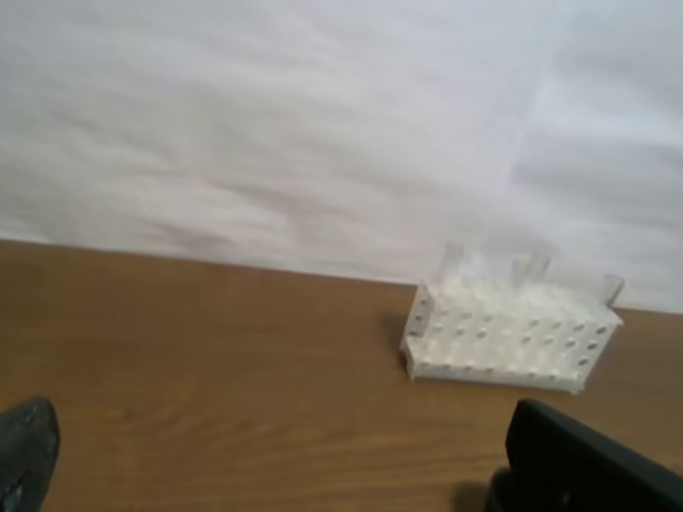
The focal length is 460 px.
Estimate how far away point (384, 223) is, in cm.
59.1
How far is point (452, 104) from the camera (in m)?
0.526
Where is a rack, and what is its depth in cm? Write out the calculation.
Position in the image: (508, 333)
Opposite edges: (411, 310), (617, 328)
Size in pixels = √((617 − 411)² + (328 − 310)²) = 207 px
Real size ≈ 19.0 cm
Depth = focal length × real size ÷ size in pixels = 460 × 19.0 ÷ 207 = 42.2 cm
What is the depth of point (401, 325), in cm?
53.9
